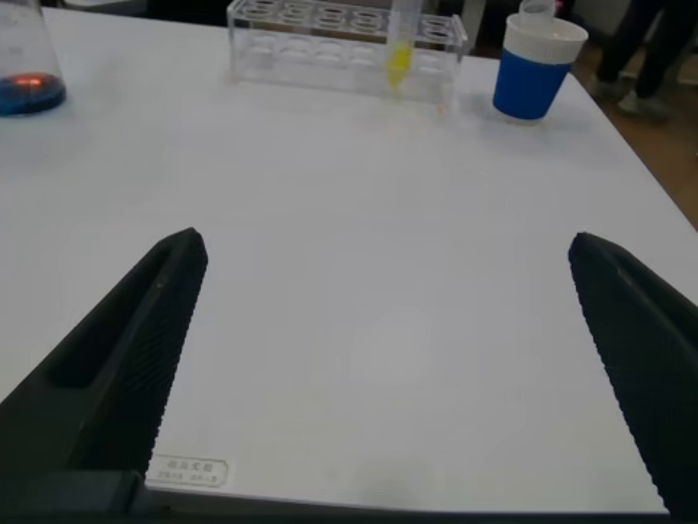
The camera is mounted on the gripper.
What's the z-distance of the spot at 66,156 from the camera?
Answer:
15.0 inches
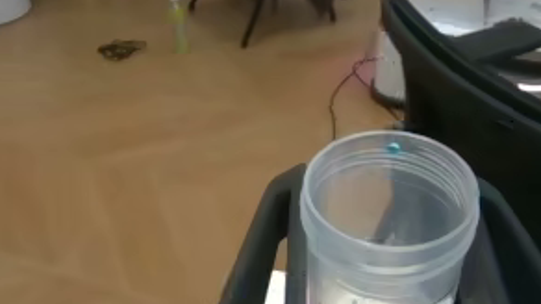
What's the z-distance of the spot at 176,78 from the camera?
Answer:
84.2 inches
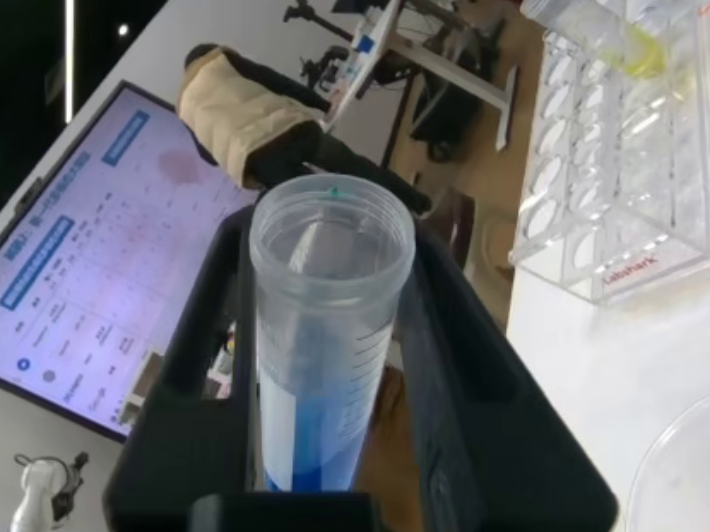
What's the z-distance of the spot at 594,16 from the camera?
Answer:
15.5 inches
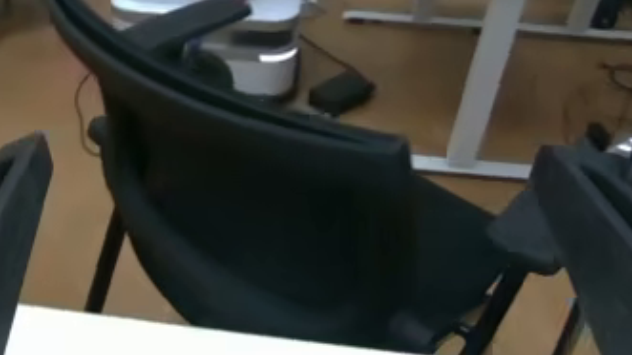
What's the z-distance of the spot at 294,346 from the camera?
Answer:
15.1 inches
